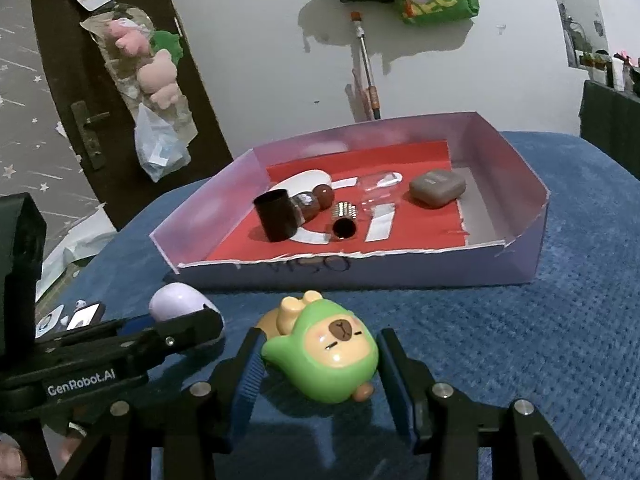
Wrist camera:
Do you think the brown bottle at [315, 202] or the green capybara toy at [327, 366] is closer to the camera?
green capybara toy

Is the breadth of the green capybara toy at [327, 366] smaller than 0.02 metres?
No

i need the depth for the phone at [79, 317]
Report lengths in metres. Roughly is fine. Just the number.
0.29

